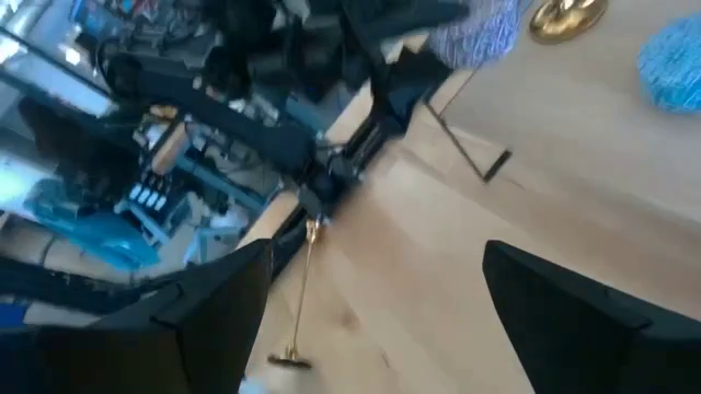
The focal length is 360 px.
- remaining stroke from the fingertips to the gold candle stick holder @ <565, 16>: 0.288m.
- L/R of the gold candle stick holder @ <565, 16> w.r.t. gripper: Right.
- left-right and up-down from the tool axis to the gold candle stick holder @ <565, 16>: 0.200m to the right / 0.097m up.
